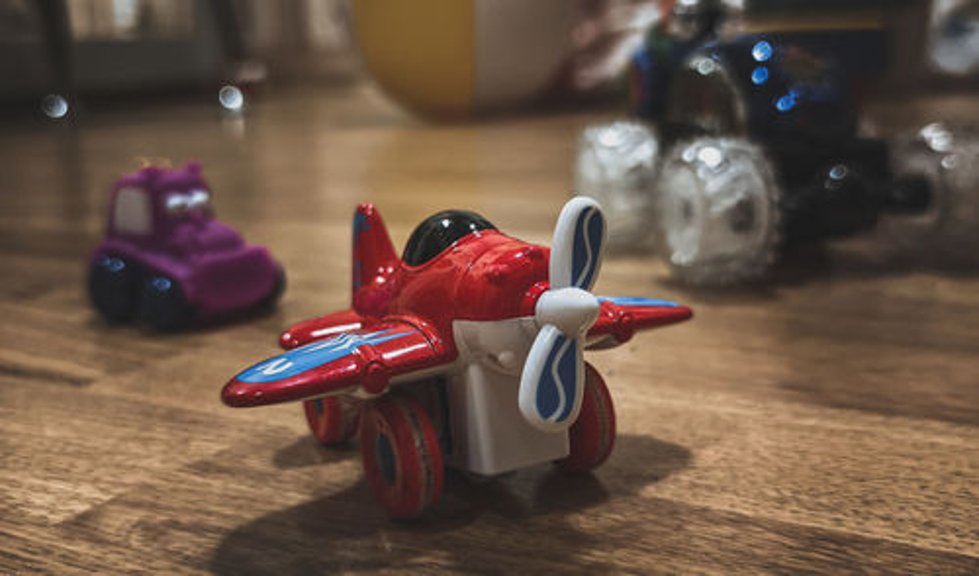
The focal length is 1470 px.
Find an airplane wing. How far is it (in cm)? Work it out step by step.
Pixel: (339, 365)
Edge pixels: (222, 392), (453, 351)
Size in pixels = sqrt((453 - 222)**2 + (392 - 351)**2) = 235 px
Actual size ~ 4.4 cm
Depth = focal length * actual size / size in pixels = 1470 * 4.4 / 235 = 27.5 cm
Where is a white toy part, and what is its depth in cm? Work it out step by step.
Pixel: (564, 320)
Edge pixels: (543, 430), (586, 198)
Size in pixels = sqrt((586 - 543)**2 + (430 - 198)**2) = 236 px
Actual size ~ 4.3 cm
Depth = focal length * actual size / size in pixels = 1470 * 4.3 / 236 = 26.8 cm
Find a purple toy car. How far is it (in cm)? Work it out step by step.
Pixel: (175, 255)
Edge pixels: (108, 226), (277, 298)
Size in pixels = sqrt((277 - 108)**2 + (298 - 226)**2) = 184 px
Actual size ~ 5.3 cm
Depth = focal length * actual size / size in pixels = 1470 * 5.3 / 184 = 42.3 cm
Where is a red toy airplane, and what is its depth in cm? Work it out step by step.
Pixel: (461, 355)
Edge pixels: (226, 402), (684, 308)
Size in pixels = sqrt((684 - 226)**2 + (402 - 308)**2) = 468 px
Actual size ~ 9.0 cm
Depth = focal length * actual size / size in pixels = 1470 * 9.0 / 468 = 28.3 cm
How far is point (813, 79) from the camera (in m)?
0.476
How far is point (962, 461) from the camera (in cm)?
31.4
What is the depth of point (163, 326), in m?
0.420
